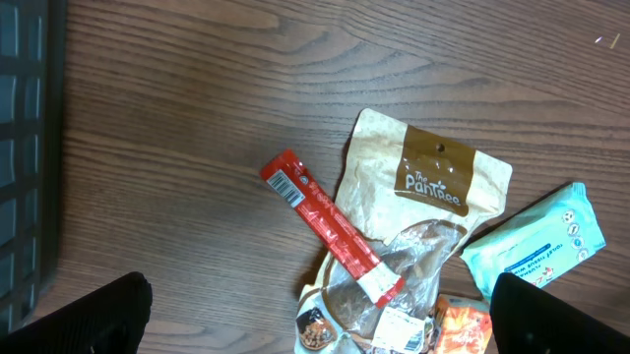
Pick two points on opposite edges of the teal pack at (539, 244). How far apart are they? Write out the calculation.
Real span: about 12.7 cm
Edges: (475, 281), (594, 213)
Apparent span = sqrt((594 - 475)^2 + (281 - 213)^2) = 137 px
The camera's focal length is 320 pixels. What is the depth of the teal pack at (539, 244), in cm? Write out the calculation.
Distance = focal length * real span / apparent span = 320 * 12.7 / 137 = 29.7 cm
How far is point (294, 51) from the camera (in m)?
0.252
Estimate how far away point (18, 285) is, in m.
0.213
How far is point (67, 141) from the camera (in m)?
0.247
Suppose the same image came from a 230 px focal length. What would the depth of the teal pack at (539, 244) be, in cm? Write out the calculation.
Distance = focal length * real span / apparent span = 230 * 12.7 / 137 = 21.3 cm
